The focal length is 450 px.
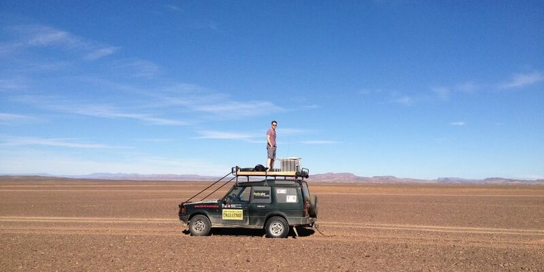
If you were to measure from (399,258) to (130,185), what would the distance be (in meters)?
68.9

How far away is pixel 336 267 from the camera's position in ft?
32.9

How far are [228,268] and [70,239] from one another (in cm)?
613

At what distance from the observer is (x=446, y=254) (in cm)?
1158

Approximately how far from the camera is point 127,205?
29125 millimetres

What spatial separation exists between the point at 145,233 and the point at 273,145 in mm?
5185

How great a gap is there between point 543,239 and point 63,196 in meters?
34.8

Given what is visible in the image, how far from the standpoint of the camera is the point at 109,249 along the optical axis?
11750mm

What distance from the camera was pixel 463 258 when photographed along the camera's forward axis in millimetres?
11164

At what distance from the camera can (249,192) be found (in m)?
14.7

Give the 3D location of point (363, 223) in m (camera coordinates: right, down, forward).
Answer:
(3.96, 3.78, 19.61)

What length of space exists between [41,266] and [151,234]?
5020 mm

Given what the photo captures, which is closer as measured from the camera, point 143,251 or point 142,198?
point 143,251

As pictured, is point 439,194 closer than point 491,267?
No

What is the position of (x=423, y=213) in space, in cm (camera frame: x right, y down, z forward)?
(834, 427, 2489)

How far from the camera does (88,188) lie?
58.8m

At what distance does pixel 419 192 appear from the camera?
5131 cm

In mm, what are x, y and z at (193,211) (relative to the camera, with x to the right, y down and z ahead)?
(-2556, 2446, 14758)

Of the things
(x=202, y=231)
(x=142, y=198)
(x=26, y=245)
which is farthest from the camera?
(x=142, y=198)

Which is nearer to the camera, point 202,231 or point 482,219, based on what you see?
point 202,231

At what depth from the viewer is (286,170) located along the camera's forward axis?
15008 mm

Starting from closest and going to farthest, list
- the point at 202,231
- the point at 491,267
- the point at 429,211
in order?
1. the point at 491,267
2. the point at 202,231
3. the point at 429,211

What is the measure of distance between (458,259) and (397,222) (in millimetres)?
9443
